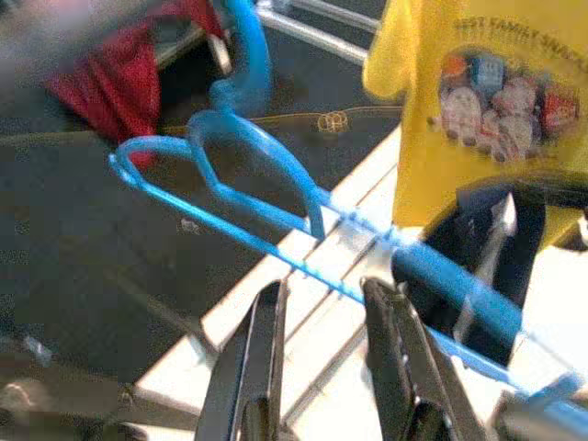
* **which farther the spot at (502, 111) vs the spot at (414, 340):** The spot at (502, 111)
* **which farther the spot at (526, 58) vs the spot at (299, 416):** The spot at (299, 416)
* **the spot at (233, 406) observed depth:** 6.9 cm
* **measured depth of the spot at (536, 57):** 48.4 cm
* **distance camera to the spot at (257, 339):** 8.4 cm
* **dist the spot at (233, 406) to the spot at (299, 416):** 93.4 cm
